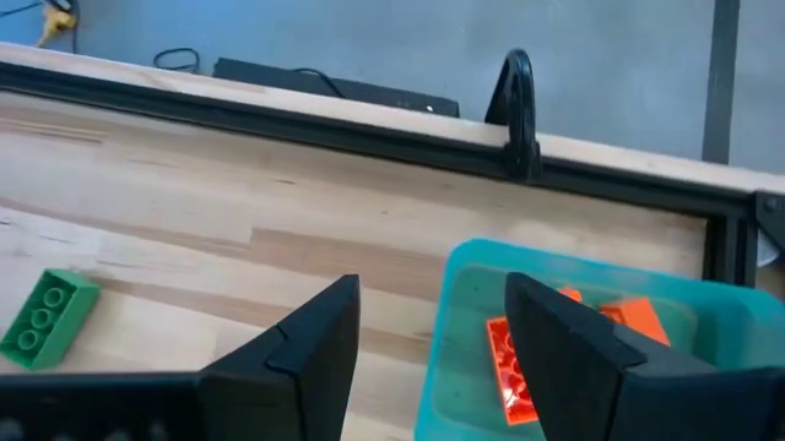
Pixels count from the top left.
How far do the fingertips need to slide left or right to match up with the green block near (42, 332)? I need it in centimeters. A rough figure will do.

Roughly 27 cm left for the green block near (42, 332).

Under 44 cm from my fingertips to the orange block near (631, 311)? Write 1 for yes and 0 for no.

1

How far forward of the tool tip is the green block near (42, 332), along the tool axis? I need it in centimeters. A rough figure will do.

14 cm along the approach axis.

